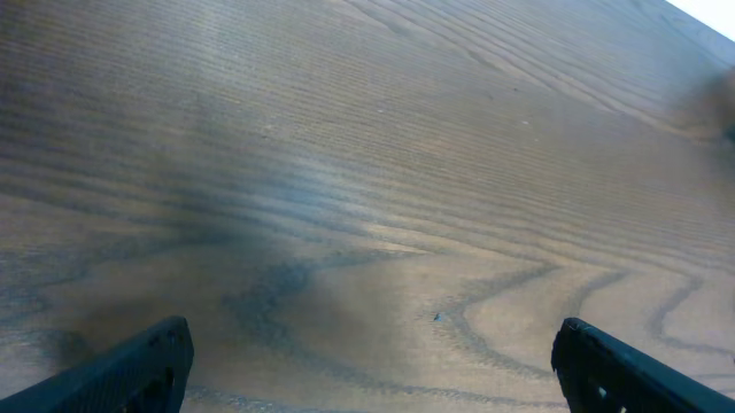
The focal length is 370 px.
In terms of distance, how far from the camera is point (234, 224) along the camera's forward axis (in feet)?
0.582

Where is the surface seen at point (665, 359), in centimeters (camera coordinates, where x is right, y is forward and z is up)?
(22.6, 28.2, -11.7)

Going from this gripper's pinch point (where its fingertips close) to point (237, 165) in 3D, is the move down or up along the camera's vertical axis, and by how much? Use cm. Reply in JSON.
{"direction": "up", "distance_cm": 5.5}

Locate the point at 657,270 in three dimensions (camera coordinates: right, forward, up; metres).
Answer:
(0.252, 0.323, -0.055)

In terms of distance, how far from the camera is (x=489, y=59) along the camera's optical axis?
0.333 m

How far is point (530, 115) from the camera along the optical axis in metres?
0.326

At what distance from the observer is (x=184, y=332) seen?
0.311 feet

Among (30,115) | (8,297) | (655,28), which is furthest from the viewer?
(655,28)

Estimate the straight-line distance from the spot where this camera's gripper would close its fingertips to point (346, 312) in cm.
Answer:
9.2

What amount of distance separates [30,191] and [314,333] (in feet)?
0.426

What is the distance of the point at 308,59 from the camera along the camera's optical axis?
0.238 meters

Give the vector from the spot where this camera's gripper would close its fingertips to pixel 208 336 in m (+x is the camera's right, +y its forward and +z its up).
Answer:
(-0.066, 0.059, -0.020)

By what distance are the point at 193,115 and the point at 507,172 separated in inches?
8.52

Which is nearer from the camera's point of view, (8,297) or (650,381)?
(650,381)

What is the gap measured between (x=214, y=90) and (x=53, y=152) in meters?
0.077

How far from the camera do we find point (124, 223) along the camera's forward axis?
15.7 cm

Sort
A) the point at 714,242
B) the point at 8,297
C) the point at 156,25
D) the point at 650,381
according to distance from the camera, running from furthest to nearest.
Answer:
the point at 714,242
the point at 156,25
the point at 8,297
the point at 650,381

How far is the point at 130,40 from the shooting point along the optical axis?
0.619ft

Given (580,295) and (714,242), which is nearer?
(580,295)

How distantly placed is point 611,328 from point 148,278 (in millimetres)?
297

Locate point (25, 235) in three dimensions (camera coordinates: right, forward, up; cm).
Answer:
(-13.1, 14.0, -1.1)

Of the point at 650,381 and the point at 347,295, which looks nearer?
the point at 650,381

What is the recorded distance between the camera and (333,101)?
0.233 metres

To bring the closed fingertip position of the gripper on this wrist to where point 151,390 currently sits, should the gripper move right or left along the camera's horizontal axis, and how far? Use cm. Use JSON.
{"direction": "left", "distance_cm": 4.9}

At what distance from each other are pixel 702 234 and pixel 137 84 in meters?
0.510

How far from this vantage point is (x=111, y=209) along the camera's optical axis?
156 millimetres

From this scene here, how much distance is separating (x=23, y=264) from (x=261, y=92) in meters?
0.133
